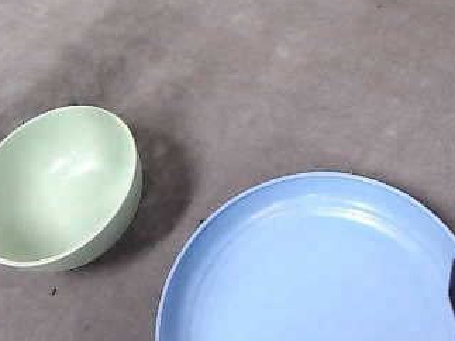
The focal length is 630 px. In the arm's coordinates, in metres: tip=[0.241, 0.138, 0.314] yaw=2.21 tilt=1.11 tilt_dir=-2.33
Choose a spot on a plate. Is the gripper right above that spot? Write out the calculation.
Plate: at (320, 319)
Spot straight below the gripper: below the picture
Gap right in the picture ≈ -0.025 m
Gap up in the picture ≈ 0.114 m
Picture right, in the arm's axes = (cos(yaw), sin(yaw)) = (cos(2.21), sin(2.21)) = (-0.597, 0.803)
Picture up, in the arm's axes = (-sin(yaw), cos(yaw)) = (-0.803, -0.597)
Move = gap right * picture right + gap up * picture up = -0.025 * (-0.597, 0.803) + 0.114 * (-0.803, -0.597) = (-0.077, -0.088) m
Goal = tip + move = (0.241, 0.138) + (-0.077, -0.088) = (0.164, 0.050) m
Distance to move = sqrt((-0.077)^2 + (-0.088)^2) = 0.117 m
Lined up (within 0.02 m)? 0.117 >= 0.02, so no
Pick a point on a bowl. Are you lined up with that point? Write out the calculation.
Bowl: at (57, 186)
Spot straight below the gripper: below the picture
Gap right in the picture ≈ -0.231 m
Gap up in the picture ≈ 0.252 m
Picture right, in the arm's axes = (cos(yaw), sin(yaw)) = (cos(2.21), sin(2.21)) = (-0.597, 0.803)
Picture up, in the arm's axes = (-sin(yaw), cos(yaw)) = (-0.803, -0.597)
Move = gap right * picture right + gap up * picture up = -0.231 * (-0.597, 0.803) + 0.252 * (-0.803, -0.597) = (-0.064, -0.336) m
Goal = tip + move = (0.241, 0.138) + (-0.064, -0.336) = (0.177, -0.198) m
Distance to move = sqrt((-0.064)^2 + (-0.336)^2) = 0.342 m
Lined up (within 0.02 m)? 0.342 >= 0.02, so no
